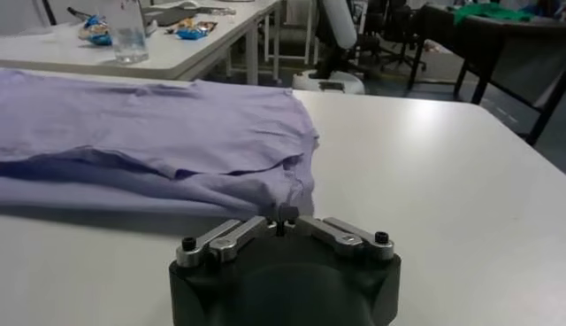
more distant: the spot at pixel (439,220) or the spot at pixel (384,26): the spot at pixel (384,26)
the spot at pixel (240,21)-to-spot at pixel (530,128) depth gap: 1.03 m
line length the spot at pixel (443,68) to the spot at pixel (439,220): 3.94 m
the spot at pixel (443,68) camera depth: 3.57 m
3D distance between the spot at pixel (240,21) and the spot at pixel (408,82): 2.32 m
depth excess of the spot at pixel (408,82) over the spot at pixel (90,71): 2.41 m
